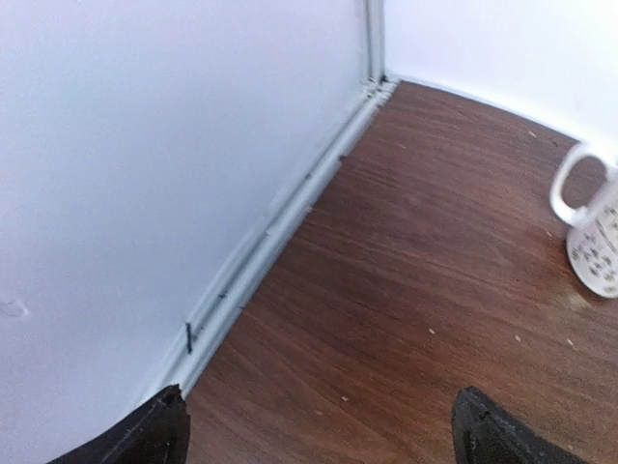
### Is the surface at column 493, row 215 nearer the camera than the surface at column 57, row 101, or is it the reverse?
The surface at column 57, row 101

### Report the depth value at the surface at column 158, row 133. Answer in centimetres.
20.3 cm

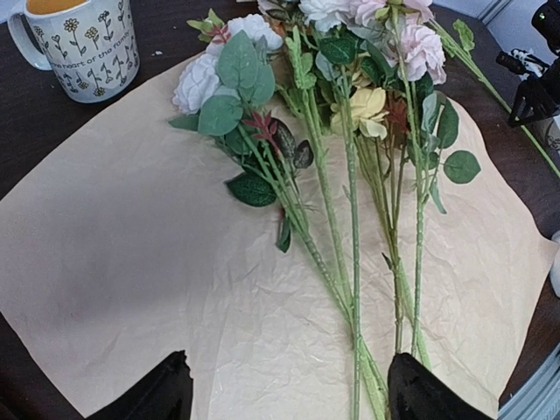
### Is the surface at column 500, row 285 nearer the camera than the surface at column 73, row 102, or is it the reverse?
The surface at column 73, row 102

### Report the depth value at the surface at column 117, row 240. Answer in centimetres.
21.2 cm

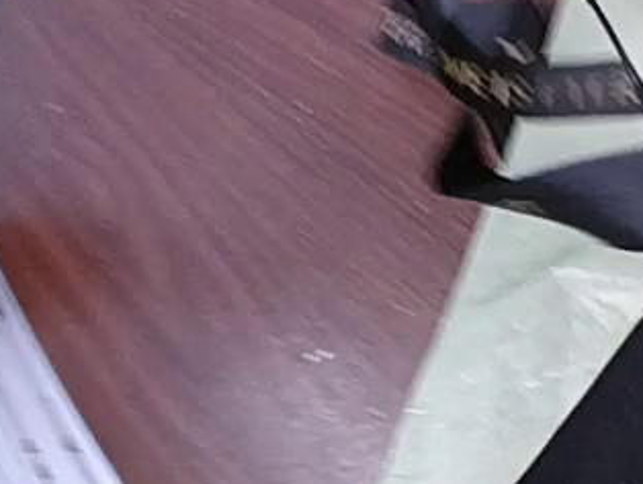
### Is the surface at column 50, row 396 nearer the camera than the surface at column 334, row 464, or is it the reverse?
The surface at column 334, row 464

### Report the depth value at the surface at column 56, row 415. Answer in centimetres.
35.8 cm

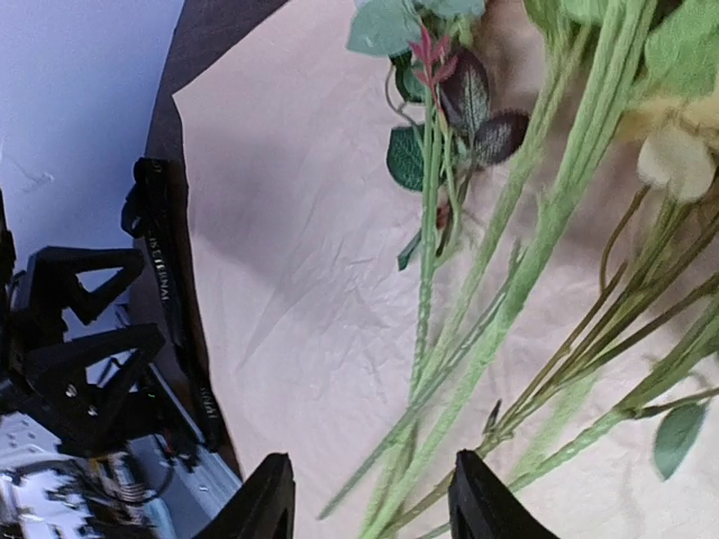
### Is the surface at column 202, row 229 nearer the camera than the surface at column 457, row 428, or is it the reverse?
The surface at column 457, row 428

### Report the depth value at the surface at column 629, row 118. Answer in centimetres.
9.5 cm

